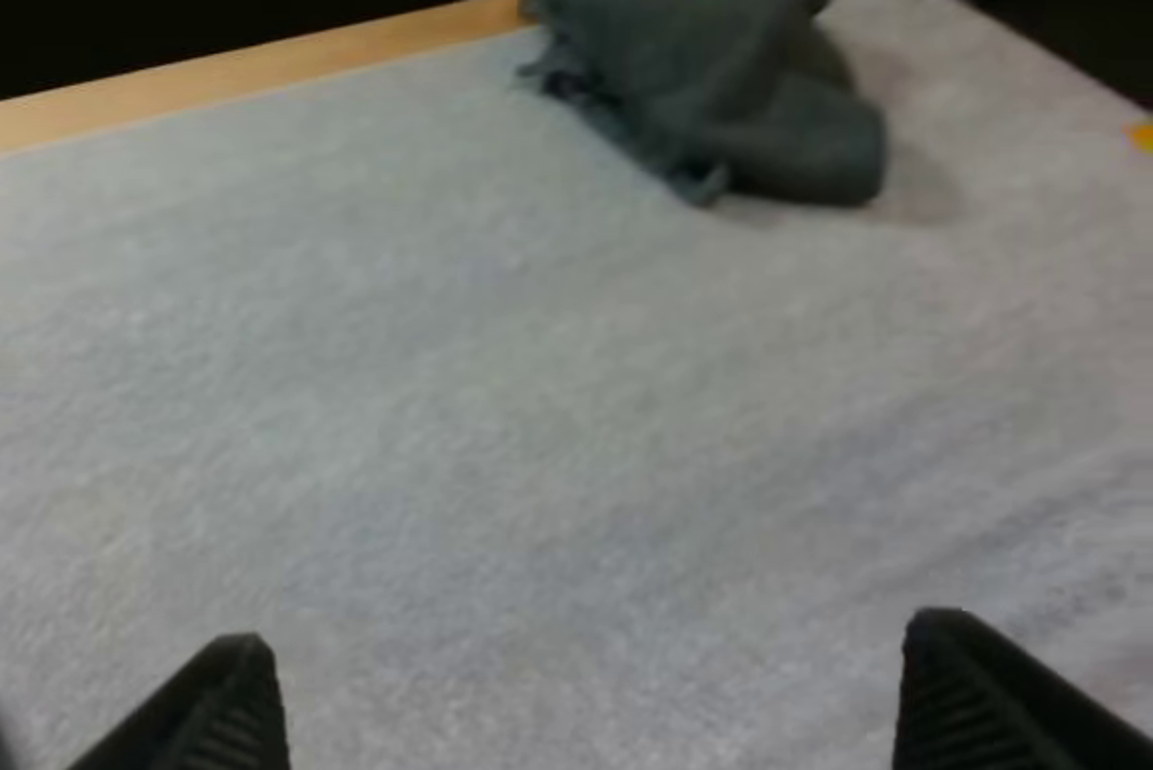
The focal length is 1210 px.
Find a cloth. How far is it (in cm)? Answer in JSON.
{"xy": [712, 78], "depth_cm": 65.7}
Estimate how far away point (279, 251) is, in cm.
59.3
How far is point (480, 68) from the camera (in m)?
0.73
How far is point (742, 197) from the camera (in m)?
0.65
